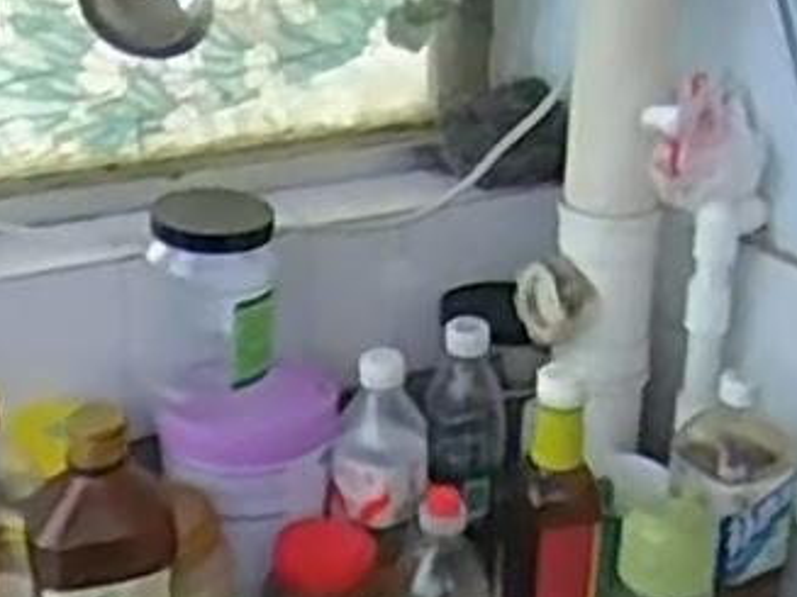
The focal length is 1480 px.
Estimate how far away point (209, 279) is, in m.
1.033
